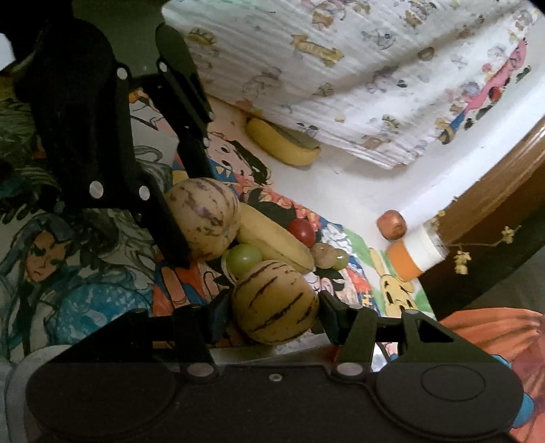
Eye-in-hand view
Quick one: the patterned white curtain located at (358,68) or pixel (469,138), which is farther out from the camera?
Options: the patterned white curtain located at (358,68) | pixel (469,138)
pixel (469,138)

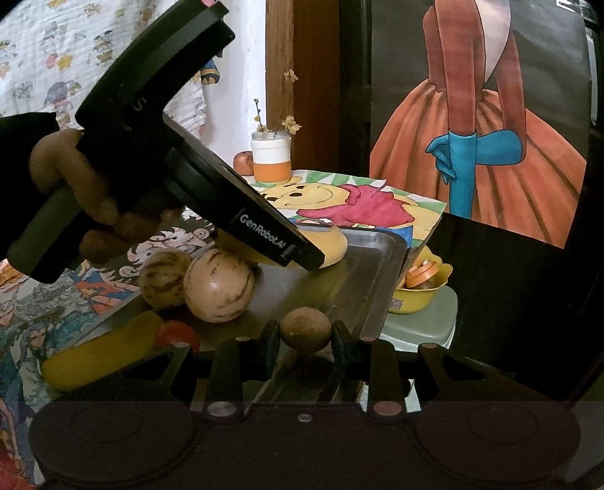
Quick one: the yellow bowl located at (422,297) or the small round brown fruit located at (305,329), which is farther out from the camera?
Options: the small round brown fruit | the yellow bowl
the yellow bowl

